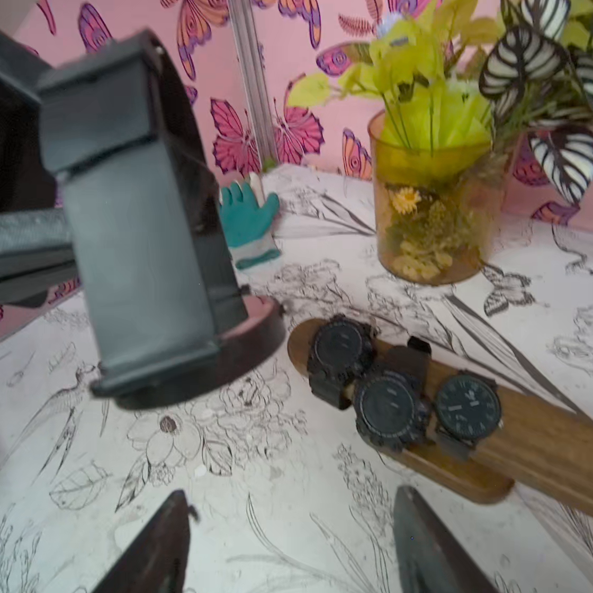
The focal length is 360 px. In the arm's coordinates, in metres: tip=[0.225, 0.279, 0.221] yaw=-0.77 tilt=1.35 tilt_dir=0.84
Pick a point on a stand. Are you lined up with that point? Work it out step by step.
Stand: pixel (563, 451)
Where the gripper would land if lowered straight down: (293, 510)
Error right in the picture ≈ 0.140 m
Error up in the picture ≈ 0.074 m
Picture right, in the arm's axes = (cos(yaw), sin(yaw)) = (cos(-0.77), sin(-0.77)) = (0.718, -0.696)
Picture up, in the arm's axes = (-sin(yaw), cos(yaw)) = (0.696, 0.718)
Move = error right × picture right + error up × picture up = 0.140 × (0.718, -0.696) + 0.074 × (0.696, 0.718) = (0.152, -0.044) m
Goal = tip + move = (0.225, 0.279) + (0.152, -0.044) = (0.377, 0.235) m
Distance to move = √(0.152² + (-0.044)²) = 0.158 m
Lined up (within 0.02 m)? 0.158 ≥ 0.02, so no
